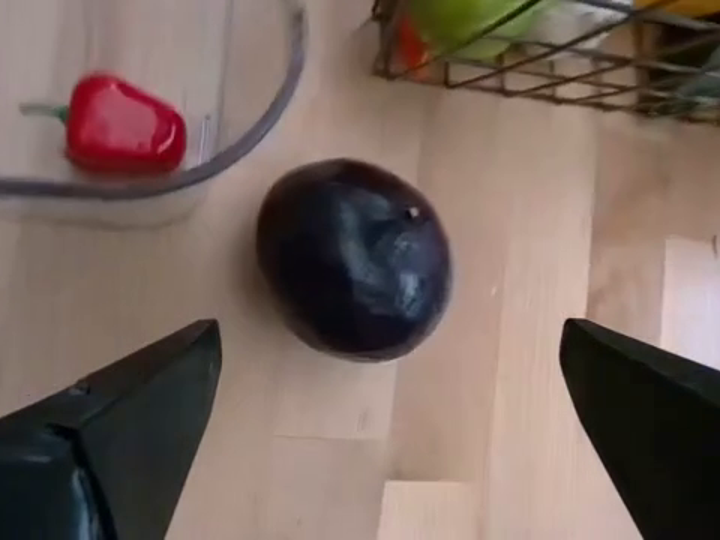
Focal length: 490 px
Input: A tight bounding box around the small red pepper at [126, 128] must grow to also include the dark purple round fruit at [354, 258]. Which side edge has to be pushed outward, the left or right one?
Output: right
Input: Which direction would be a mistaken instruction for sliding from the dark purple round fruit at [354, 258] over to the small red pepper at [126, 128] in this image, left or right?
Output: right
